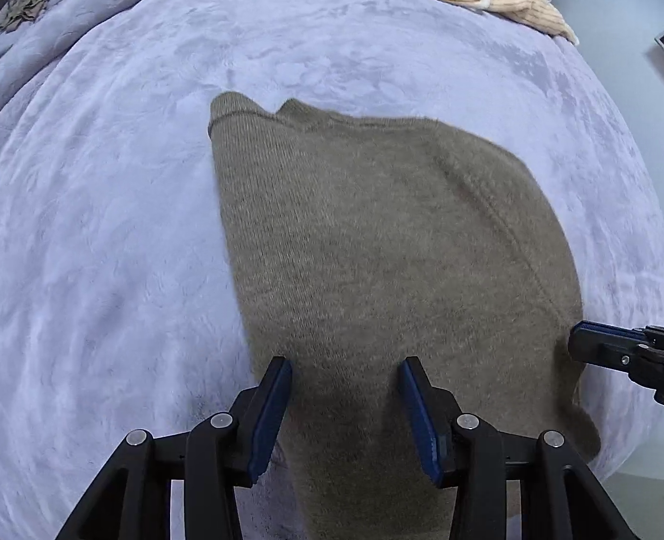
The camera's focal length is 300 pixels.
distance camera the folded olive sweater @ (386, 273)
13.7 centimeters

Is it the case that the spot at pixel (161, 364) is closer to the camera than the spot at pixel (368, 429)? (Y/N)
N

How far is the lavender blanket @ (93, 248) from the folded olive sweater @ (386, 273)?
19.1 centimeters

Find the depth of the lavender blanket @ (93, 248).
15.5 centimeters

